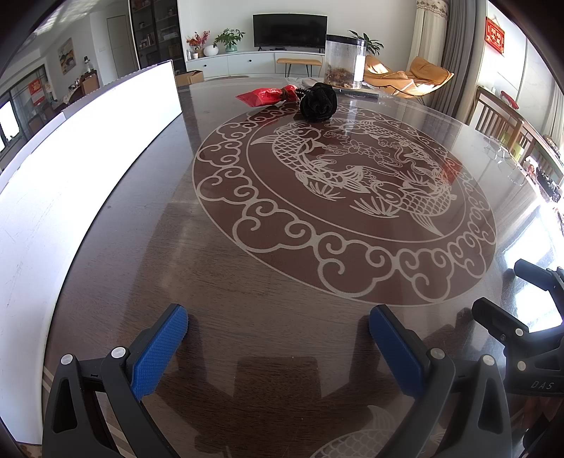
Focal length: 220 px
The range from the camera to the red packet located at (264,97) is 25.7 cm.
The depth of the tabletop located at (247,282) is 12.7 cm.
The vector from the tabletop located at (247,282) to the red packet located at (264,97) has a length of 26.5 cm.
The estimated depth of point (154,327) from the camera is 8.3 cm.
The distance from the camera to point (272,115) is 26.3 cm.
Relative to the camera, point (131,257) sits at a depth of 13.6 cm.
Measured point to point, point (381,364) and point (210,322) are 9.9 cm apart.
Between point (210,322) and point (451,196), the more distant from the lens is point (451,196).
